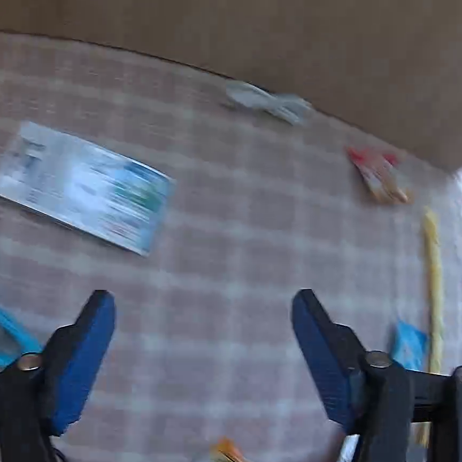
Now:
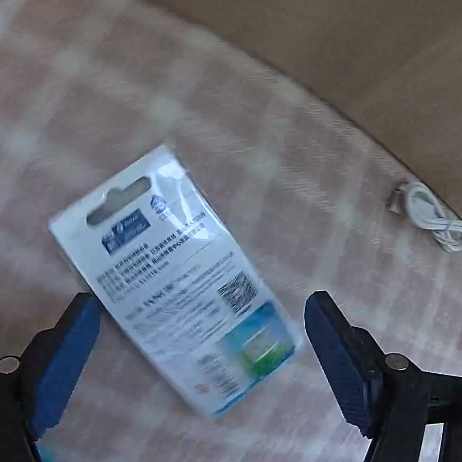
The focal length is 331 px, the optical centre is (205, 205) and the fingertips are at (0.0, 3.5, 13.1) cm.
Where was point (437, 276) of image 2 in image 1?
[292, 143]
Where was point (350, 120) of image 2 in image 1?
[174, 61]
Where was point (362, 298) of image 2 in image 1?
[223, 164]
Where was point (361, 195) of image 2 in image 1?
[195, 102]
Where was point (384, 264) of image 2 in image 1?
[232, 141]
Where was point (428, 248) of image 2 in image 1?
[274, 126]
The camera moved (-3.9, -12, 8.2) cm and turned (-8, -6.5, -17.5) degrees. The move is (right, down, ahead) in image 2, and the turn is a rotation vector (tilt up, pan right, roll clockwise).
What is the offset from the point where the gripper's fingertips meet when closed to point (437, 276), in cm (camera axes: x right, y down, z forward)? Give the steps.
In image 1: (292, 143)
Lens distortion: too large to triangulate
Estimated depth ≈ 20.0 cm
Right of the camera ≈ 17.5 cm
Down from the camera ≈ 5.3 cm
From the fingertips = (right, down, depth) − fingertips = (17.5, 5.3, 20.0) − (0.0, 3.5, 13.1) = (17.5, 1.8, 6.9) cm
Between the fingers? no
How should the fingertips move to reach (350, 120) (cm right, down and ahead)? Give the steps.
In image 1: (174, 61)
Lens distortion: too large to triangulate
Estimated depth ≈ 19.4 cm
Right of the camera ≈ 9.4 cm
Down from the camera ≈ -5.5 cm
From the fingertips = (right, down, depth) − fingertips = (9.4, -5.5, 19.4) − (0.0, 3.5, 13.1) = (9.4, -9.0, 6.3) cm
Between the fingers? no
